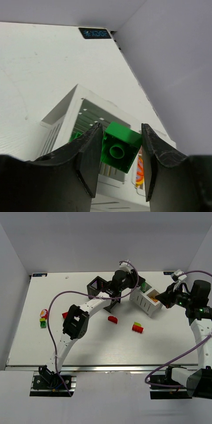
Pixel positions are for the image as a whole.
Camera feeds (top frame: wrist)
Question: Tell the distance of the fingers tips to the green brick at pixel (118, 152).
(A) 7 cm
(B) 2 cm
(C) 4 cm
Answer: B

